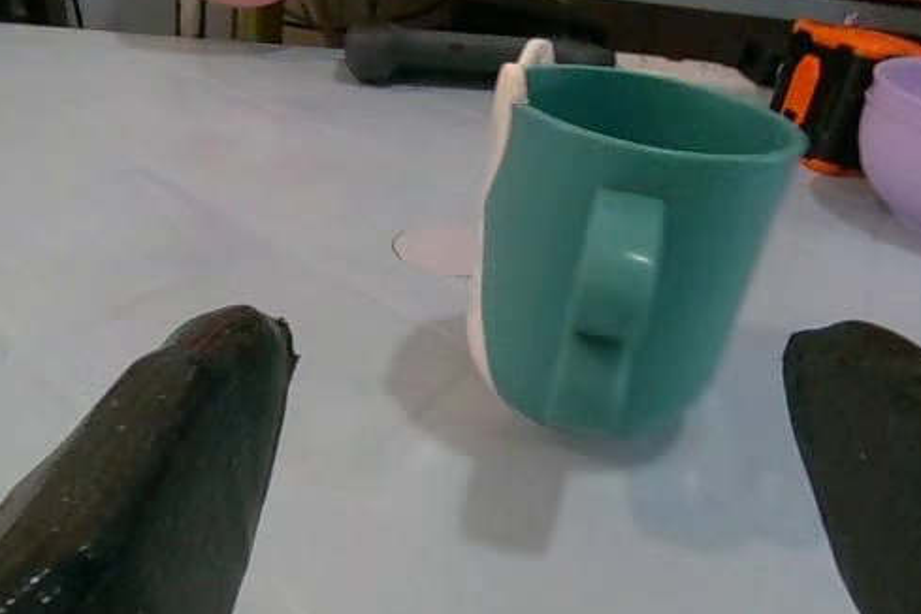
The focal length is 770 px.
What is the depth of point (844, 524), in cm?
8.7
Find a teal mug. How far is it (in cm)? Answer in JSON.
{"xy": [637, 191], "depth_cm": 17.9}
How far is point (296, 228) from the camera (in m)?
0.336
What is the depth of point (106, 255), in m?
0.296
